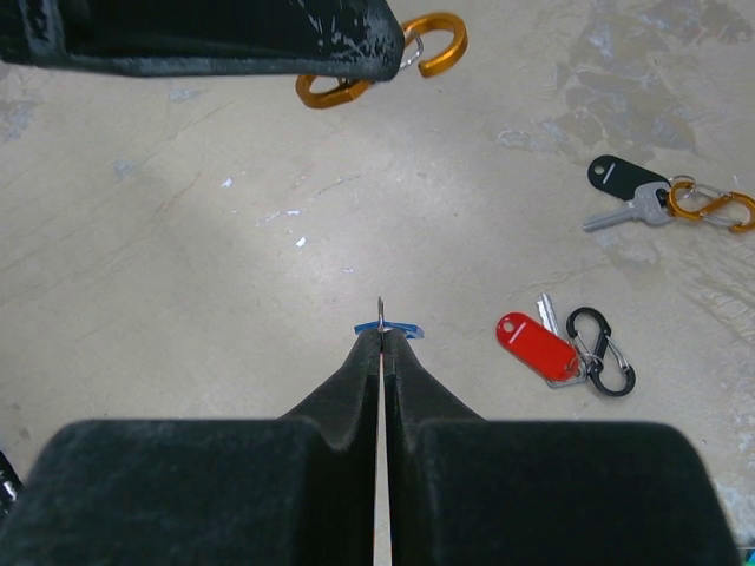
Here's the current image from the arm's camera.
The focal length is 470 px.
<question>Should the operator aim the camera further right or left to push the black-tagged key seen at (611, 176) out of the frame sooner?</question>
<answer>left</answer>
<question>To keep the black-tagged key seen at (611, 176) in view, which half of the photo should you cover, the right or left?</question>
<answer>left</answer>
